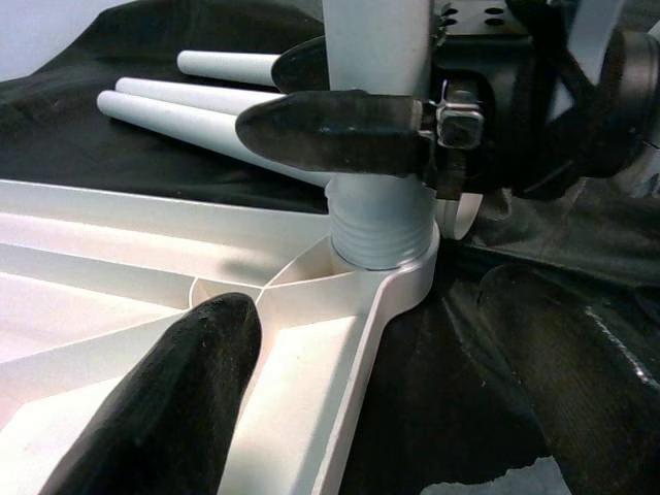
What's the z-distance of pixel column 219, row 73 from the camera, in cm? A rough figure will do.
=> about 43 cm
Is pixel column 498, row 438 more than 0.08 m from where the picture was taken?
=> yes
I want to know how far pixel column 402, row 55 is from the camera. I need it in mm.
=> about 132 mm
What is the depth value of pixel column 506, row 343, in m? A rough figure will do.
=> about 0.09 m
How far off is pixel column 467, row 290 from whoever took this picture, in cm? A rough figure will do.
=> about 22 cm
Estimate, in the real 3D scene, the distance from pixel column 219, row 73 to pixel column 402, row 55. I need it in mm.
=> about 350 mm
